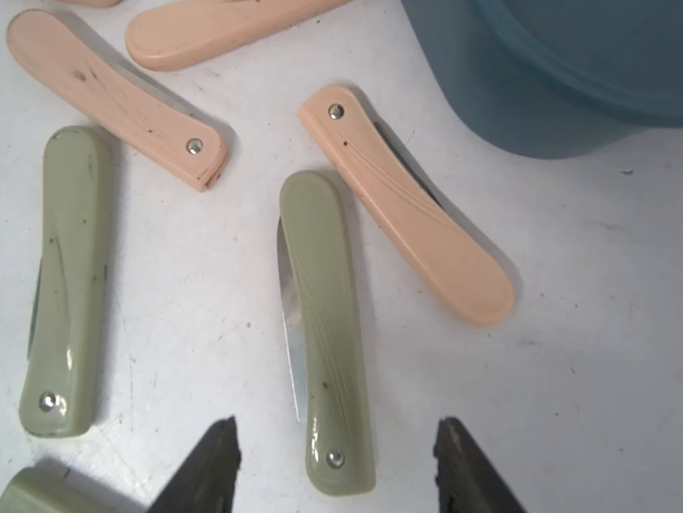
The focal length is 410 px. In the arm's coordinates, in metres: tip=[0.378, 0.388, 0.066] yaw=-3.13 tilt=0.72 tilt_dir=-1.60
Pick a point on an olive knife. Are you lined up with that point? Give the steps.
Olive knife: at (327, 322)
Going straight down, the gripper lands at: (335, 408)
Offset right in the image ≈ -0.004 m
Offset up in the image ≈ 0.024 m
Image right, in the arm's axes = (cos(yaw), sin(yaw)) = (cos(-3.13), sin(-3.13)) = (-1.000, -0.012)
Image up, in the arm's axes = (-sin(yaw), cos(yaw)) = (0.012, -1.000)
Move = offset right · image right + offset up · image up = -0.004 · (-1.000, -0.012) + 0.024 · (0.012, -1.000) = (0.004, -0.024) m
Goal = tip + move = (0.378, 0.388) + (0.004, -0.024) = (0.382, 0.364) m
Length of the move = √(0.004² + (-0.024)²) = 0.024 m
Lined up (within 0.02 m)? 0.024 ≥ 0.02, so no
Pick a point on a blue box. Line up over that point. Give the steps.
Blue box: at (653, 0)
Going straight down, the gripper lands at: (335, 408)
Offset right in the image ≈ 0.129 m
Offset up in the image ≈ 0.143 m
Image right, in the arm's axes = (cos(yaw), sin(yaw)) = (cos(-3.13), sin(-3.13)) = (-1.000, -0.012)
Image up, in the arm's axes = (-sin(yaw), cos(yaw)) = (0.012, -1.000)
Move = offset right · image right + offset up · image up = 0.129 · (-1.000, -0.012) + 0.143 · (0.012, -1.000) = (-0.127, -0.145) m
Goal = tip + move = (0.378, 0.388) + (-0.127, -0.145) = (0.251, 0.243) m
Length of the move = √((-0.127)² + (-0.145)²) = 0.193 m
Lined up before moving (within 0.02 m)? 0.193 ≥ 0.02, so no
